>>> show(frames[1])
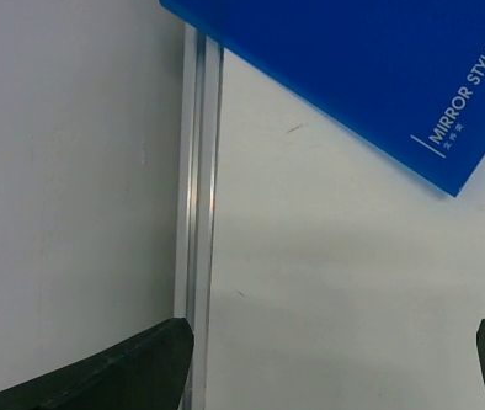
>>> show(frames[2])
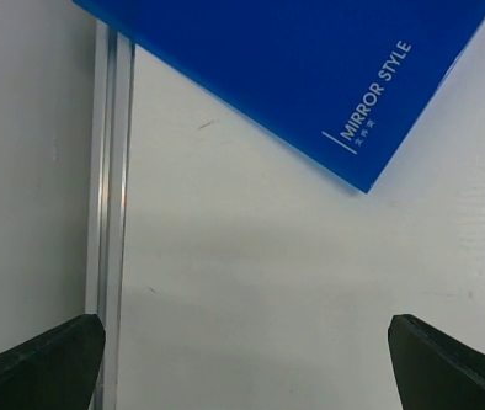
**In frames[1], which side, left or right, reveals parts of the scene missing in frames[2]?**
Left

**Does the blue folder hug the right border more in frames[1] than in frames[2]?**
Yes

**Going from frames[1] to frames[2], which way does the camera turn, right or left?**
Right

